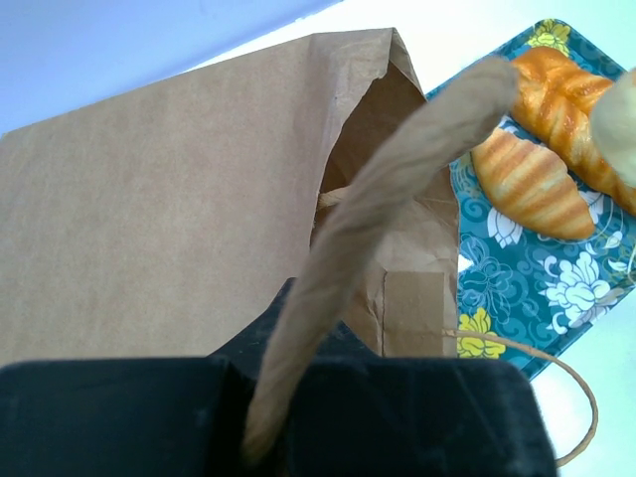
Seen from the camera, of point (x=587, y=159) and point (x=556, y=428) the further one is point (x=587, y=159).
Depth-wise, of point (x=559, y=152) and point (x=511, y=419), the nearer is point (x=511, y=419).
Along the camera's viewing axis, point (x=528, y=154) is 34.5 cm out.
